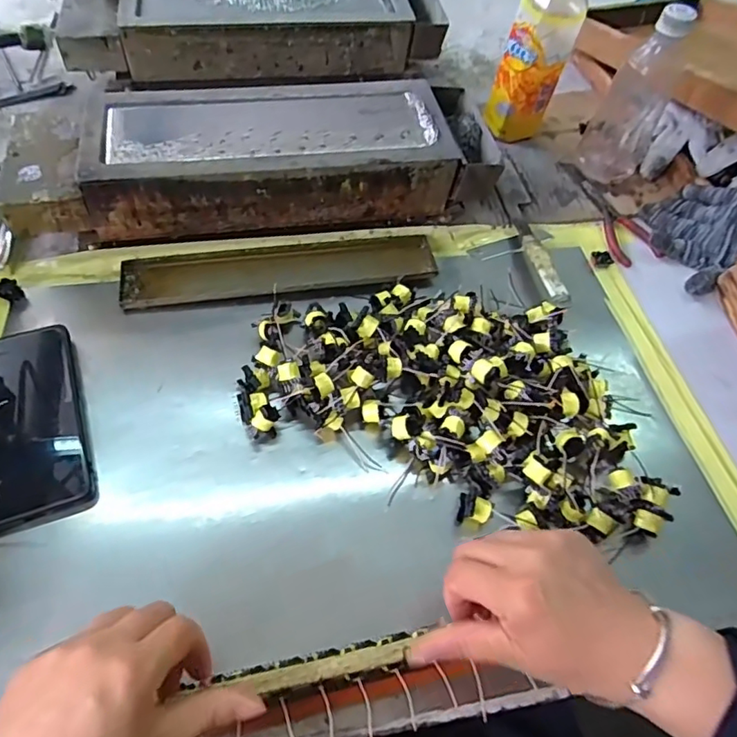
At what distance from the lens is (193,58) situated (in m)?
0.633

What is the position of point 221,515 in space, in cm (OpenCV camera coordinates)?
(-10.8, 10.7, 40.6)

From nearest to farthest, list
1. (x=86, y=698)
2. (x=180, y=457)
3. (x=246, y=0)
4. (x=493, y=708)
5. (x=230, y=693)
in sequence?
(x=86, y=698)
(x=230, y=693)
(x=493, y=708)
(x=180, y=457)
(x=246, y=0)

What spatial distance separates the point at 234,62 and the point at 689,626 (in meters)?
0.690

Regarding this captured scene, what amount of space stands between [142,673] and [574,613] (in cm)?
21.0

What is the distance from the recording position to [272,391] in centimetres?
45.9

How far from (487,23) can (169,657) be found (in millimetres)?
944

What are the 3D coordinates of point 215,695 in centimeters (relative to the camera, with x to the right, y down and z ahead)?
(-7.7, 16.2, 28.0)

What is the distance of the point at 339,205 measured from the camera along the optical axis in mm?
527

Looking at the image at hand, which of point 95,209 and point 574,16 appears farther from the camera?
point 574,16

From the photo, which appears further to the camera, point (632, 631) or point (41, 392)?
point (41, 392)

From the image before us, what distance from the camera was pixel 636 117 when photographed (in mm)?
616

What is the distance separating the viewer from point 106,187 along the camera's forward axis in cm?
46.3

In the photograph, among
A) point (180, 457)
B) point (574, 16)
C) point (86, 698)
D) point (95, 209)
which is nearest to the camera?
point (86, 698)

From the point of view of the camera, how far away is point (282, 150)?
0.496m

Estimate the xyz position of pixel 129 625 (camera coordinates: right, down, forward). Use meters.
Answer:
(-0.118, 0.126, 0.273)

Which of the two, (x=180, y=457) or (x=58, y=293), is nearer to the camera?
(x=180, y=457)

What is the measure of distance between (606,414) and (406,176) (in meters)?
0.274

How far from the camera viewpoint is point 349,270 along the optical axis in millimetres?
536

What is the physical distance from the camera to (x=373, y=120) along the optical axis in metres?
0.531

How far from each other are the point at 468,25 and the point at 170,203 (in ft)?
2.072

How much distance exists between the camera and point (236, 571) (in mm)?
395

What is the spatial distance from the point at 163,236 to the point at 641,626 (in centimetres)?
48.0
